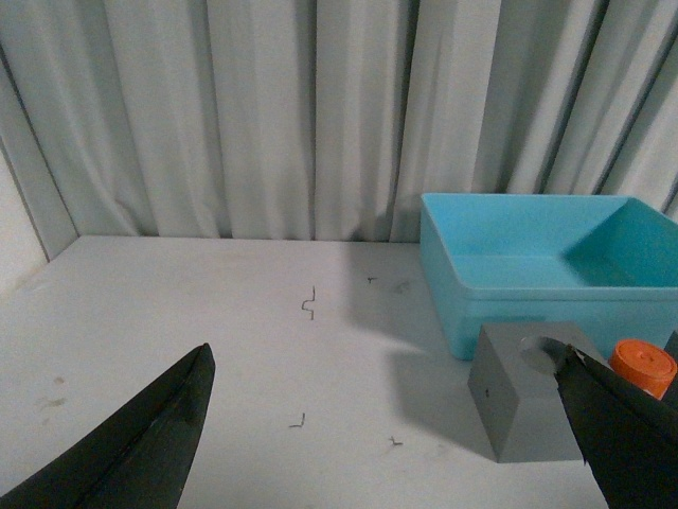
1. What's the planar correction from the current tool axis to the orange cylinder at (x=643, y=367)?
Right by 10 in, down by 7 in.
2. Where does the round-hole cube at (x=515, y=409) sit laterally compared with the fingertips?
Right by 5 in.
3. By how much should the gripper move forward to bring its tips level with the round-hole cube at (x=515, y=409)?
6 in.
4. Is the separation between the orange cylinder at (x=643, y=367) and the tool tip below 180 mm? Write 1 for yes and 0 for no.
0
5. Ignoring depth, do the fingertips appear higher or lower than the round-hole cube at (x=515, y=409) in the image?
Higher.
